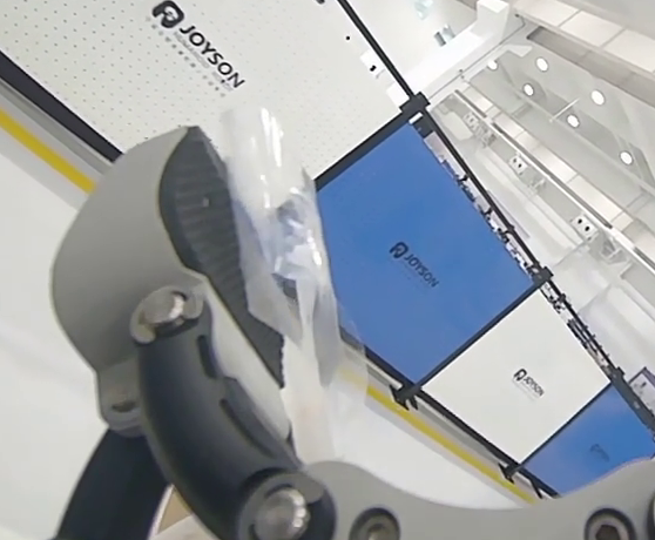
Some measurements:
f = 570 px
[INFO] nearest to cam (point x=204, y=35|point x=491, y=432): point x=204, y=35
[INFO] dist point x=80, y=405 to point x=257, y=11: 1.38 m
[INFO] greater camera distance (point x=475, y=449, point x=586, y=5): point x=586, y=5
